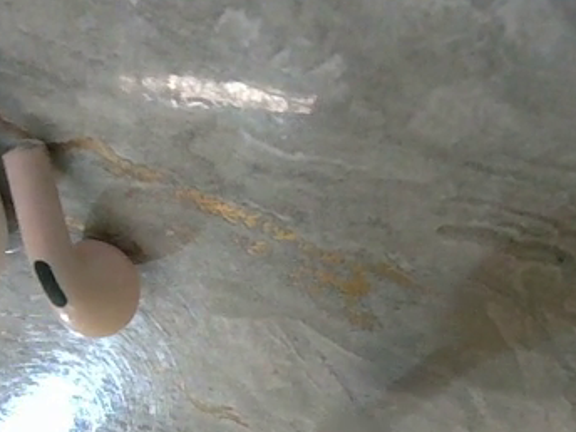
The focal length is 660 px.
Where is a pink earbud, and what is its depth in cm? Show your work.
Position in the image: (87, 278)
Endpoints: (6, 170), (123, 325)
Apparent span = √((123 - 6)² + (325 - 170)²) = 194 px
Physical span ≈ 2.9 cm
Distance = focal length × physical span / apparent span = 660 × 2.9 / 194 = 9.9 cm
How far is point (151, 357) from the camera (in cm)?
12.3
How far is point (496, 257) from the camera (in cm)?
8.5
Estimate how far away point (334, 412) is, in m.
0.117
